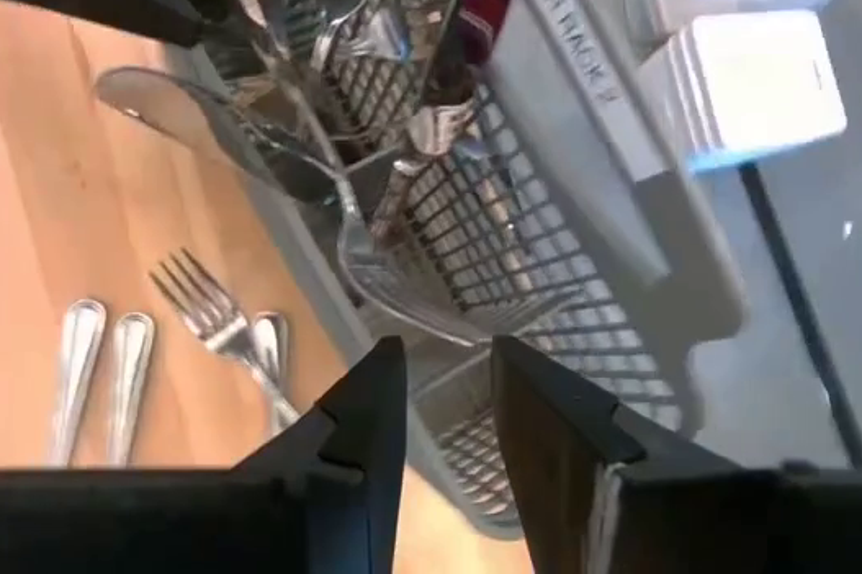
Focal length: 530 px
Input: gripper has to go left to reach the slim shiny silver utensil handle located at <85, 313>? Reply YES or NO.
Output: YES
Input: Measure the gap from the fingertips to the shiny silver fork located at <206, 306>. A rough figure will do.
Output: 9 inches
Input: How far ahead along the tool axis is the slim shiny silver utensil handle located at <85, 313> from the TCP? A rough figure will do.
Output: 7 inches
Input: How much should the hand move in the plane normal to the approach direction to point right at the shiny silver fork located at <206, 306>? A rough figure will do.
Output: left by 5 inches, down by 3 inches
